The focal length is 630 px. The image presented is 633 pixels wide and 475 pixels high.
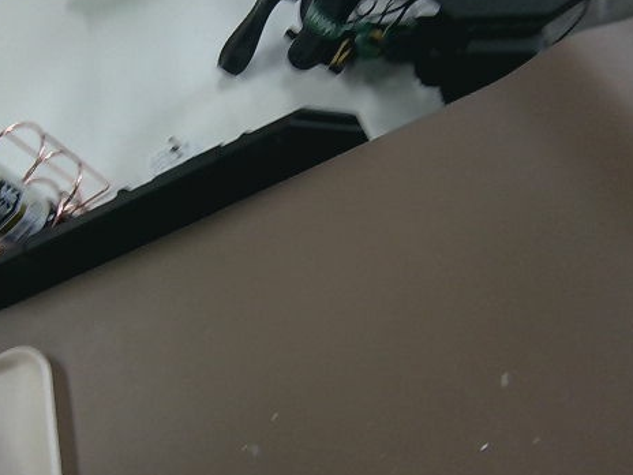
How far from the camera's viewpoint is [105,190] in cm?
72.1

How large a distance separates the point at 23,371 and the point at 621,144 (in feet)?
1.59

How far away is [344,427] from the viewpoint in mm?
405

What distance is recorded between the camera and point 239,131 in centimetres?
68.2

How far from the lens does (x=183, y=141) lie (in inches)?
28.11

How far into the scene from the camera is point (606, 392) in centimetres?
36.6

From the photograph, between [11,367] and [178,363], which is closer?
[178,363]

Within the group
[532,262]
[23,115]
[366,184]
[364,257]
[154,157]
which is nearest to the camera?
[532,262]

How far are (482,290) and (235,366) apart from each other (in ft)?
0.58

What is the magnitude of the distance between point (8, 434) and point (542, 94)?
1.583 feet

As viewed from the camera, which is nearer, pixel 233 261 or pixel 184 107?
pixel 233 261

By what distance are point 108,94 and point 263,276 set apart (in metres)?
0.46

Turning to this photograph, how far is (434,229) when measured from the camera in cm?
45.1

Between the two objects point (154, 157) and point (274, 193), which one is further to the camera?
point (154, 157)

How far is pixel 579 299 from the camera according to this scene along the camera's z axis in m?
0.40

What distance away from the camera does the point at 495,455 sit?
14.53 inches

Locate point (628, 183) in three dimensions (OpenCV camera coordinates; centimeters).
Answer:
(19.8, -3.5, 42.0)

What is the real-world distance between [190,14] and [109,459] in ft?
1.94

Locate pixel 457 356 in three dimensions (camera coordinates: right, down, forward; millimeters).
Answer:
(87, 74, 403)

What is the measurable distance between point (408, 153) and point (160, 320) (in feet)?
0.76

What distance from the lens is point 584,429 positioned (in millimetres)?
360

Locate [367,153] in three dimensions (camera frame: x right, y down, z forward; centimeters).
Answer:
(4.0, -6.6, 50.3)

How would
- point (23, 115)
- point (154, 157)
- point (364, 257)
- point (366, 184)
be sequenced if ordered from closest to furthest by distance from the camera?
point (364, 257) < point (366, 184) < point (154, 157) < point (23, 115)
